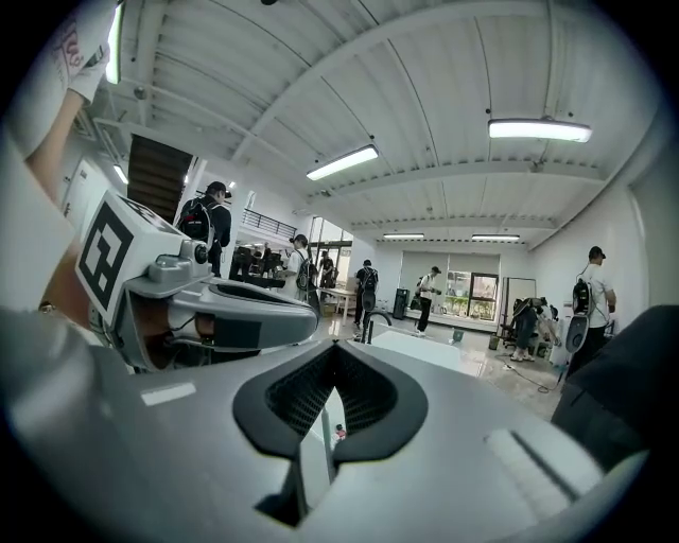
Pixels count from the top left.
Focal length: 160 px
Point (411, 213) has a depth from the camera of 3.69 metres.
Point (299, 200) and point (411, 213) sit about 2.72 metres from each other.
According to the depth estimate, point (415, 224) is 3.97 metres from the camera.
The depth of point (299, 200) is 3.49 metres.
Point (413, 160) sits 1.99 metres from the camera.
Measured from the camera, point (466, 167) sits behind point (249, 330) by 1.56 metres.
